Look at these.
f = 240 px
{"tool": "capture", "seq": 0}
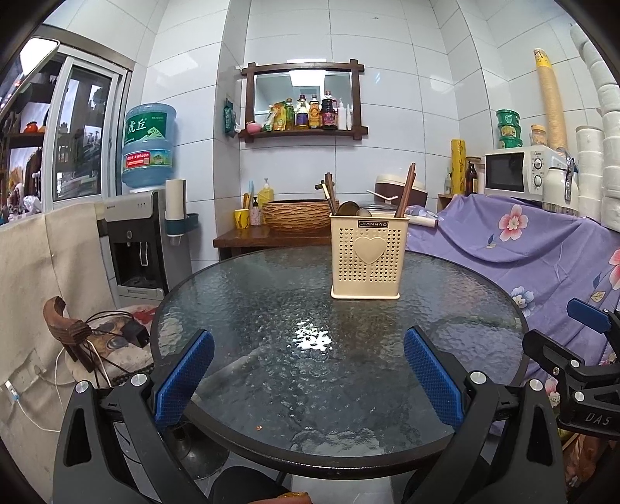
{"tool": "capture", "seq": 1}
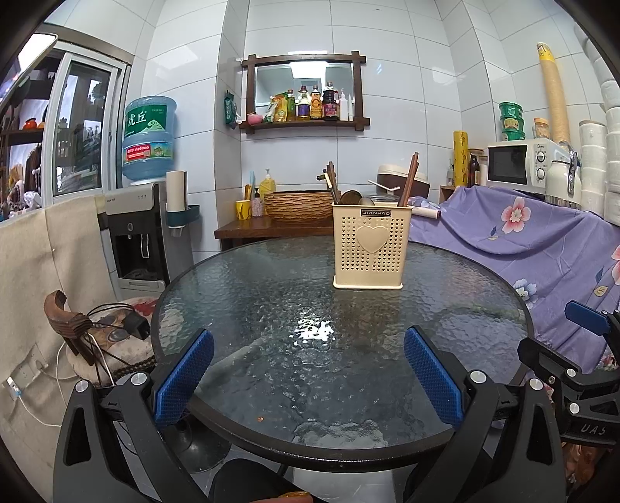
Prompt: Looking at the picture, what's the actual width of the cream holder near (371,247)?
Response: 13.0 centimeters.

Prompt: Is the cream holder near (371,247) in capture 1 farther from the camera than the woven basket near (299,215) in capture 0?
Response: No.

